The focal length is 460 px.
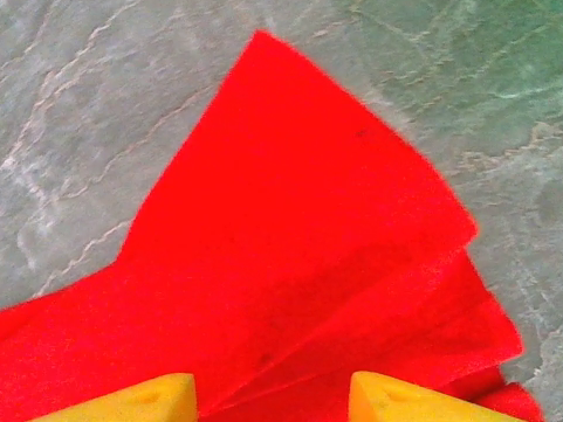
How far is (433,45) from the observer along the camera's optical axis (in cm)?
14.3

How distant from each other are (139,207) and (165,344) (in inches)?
1.69

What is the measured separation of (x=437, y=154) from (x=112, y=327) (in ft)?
0.366

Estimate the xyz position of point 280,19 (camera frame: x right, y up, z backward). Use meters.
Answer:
(0.000, 0.060, -0.144)

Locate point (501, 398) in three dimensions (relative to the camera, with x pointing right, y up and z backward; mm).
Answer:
(66, -56, -136)

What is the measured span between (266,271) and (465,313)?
0.062 m

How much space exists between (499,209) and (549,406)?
63mm

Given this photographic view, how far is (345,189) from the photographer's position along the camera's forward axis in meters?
0.137

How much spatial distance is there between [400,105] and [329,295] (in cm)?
6.2

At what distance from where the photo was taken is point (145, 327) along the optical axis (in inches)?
5.24

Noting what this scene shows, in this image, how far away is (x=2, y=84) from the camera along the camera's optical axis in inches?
5.69

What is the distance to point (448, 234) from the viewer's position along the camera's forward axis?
5.42 inches

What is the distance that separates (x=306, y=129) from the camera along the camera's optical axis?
14.1 centimetres

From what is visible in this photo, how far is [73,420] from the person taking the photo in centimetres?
6.9

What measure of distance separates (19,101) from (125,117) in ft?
0.115

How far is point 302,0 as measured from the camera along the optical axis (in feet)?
0.472

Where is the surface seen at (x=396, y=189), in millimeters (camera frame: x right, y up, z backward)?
(34, 6, -137)

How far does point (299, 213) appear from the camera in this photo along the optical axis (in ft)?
0.448
